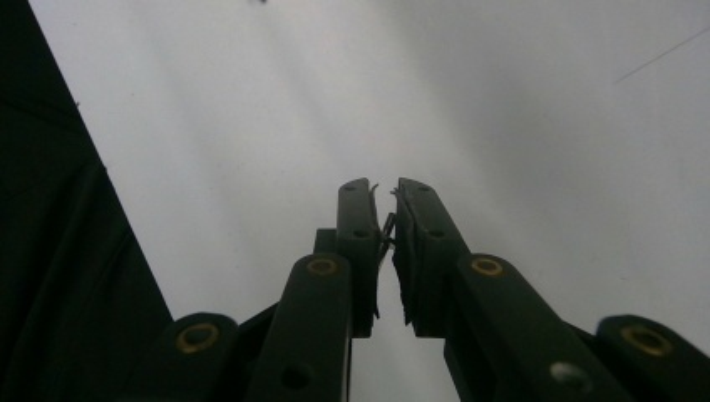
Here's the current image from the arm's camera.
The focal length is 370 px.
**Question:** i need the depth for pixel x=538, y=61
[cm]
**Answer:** Roughly 15cm.

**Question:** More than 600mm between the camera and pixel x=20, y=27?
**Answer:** no

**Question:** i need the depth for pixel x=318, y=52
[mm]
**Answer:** That's 165mm.

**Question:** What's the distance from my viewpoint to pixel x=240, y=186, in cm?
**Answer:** Looks like 16cm.

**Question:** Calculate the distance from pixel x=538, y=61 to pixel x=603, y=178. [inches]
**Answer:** Best guess: 2in.

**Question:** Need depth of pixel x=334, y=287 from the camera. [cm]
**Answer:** 7cm or so.

